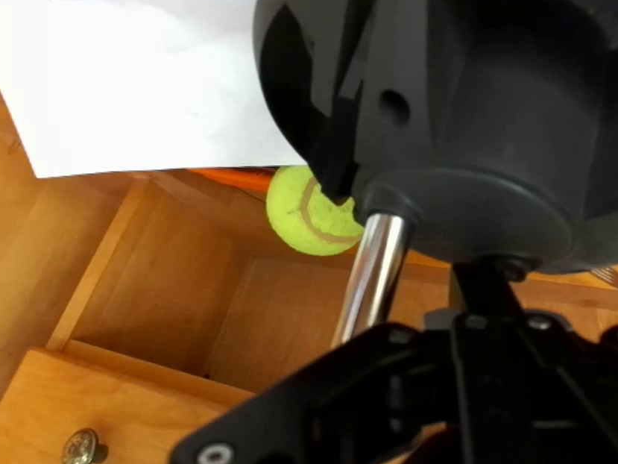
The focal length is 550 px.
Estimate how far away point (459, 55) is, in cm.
14.3
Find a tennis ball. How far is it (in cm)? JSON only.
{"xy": [314, 225], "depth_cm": 30.1}
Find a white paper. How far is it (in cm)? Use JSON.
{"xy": [116, 45], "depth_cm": 27.7}
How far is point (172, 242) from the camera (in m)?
0.445
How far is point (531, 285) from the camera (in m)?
0.387
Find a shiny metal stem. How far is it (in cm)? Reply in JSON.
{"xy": [381, 254], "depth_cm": 15.8}
